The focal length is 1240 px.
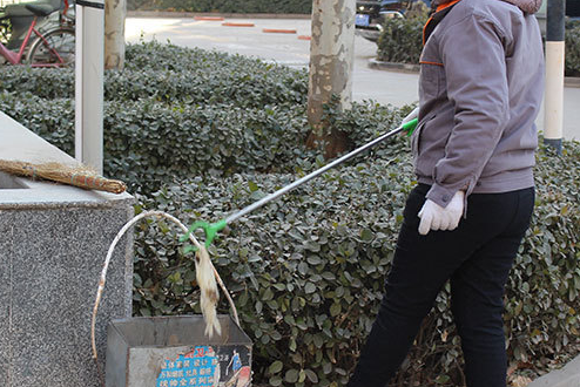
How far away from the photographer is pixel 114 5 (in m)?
10.5

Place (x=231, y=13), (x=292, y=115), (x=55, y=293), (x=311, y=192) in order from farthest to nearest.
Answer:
(x=231, y=13)
(x=292, y=115)
(x=311, y=192)
(x=55, y=293)

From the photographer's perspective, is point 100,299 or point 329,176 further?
point 329,176

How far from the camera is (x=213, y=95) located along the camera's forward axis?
8.77 m

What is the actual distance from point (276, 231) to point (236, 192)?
2.02 feet

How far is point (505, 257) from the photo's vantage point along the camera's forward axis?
3914mm

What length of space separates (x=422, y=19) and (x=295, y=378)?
52.2 ft

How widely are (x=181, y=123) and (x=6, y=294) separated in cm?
367

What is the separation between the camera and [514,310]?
4721 millimetres

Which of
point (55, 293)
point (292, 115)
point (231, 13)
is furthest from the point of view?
point (231, 13)

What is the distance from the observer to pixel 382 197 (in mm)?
4933

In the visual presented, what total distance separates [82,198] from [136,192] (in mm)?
2853

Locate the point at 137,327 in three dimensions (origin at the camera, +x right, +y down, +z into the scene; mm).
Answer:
(-471, 417, 3852)

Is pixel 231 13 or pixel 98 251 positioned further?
pixel 231 13

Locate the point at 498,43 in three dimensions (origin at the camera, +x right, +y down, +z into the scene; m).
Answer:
(0.61, -0.44, 3.65)

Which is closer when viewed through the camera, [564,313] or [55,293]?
[55,293]

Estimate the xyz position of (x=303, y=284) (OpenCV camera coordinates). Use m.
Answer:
(0.05, 0.31, 4.19)

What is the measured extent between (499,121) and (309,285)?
947mm

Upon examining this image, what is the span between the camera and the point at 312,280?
4217 mm

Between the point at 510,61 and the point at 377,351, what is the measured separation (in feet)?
3.40

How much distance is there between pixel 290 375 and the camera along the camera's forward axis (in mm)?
4220

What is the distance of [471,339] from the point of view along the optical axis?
13.0 ft

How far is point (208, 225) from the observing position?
12.8ft
